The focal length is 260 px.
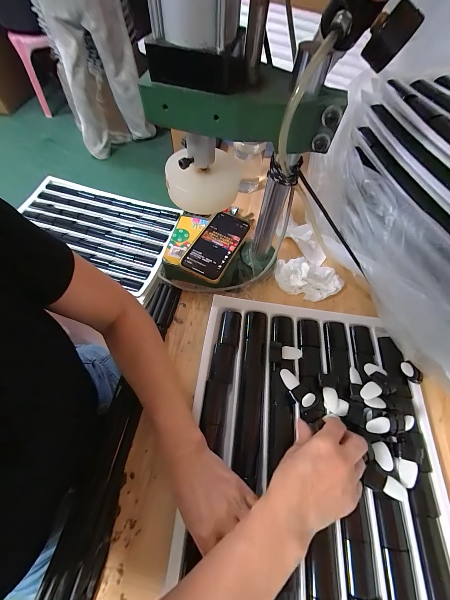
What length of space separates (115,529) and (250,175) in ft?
2.304

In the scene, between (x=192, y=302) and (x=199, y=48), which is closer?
(x=199, y=48)

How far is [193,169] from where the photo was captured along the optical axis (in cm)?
32.6

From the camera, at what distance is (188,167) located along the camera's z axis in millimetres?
315

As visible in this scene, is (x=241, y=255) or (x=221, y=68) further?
(x=241, y=255)

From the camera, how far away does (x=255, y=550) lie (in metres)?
0.211

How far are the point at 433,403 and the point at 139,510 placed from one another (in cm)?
45.1

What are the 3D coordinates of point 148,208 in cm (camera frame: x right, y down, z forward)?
(-25.2, -29.9, 84.0)

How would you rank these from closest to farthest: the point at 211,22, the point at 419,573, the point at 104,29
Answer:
the point at 211,22, the point at 419,573, the point at 104,29

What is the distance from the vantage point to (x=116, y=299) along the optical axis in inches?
12.23

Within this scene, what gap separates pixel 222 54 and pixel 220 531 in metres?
0.419

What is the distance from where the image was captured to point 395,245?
380mm

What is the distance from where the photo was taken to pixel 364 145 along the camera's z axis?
1.406ft

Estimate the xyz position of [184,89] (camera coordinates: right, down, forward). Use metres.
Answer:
(-0.036, -0.190, 0.232)

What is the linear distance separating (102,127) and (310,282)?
6.302 feet

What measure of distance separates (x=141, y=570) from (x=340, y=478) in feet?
0.830

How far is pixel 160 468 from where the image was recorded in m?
0.342

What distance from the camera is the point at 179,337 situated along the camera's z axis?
42.9 centimetres

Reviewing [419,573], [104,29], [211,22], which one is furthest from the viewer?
[104,29]

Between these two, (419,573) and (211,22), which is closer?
(211,22)

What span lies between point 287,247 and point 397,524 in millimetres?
450

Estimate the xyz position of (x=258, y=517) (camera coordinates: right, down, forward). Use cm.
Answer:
(3.0, 19.7, 23.1)

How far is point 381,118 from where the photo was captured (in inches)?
15.37
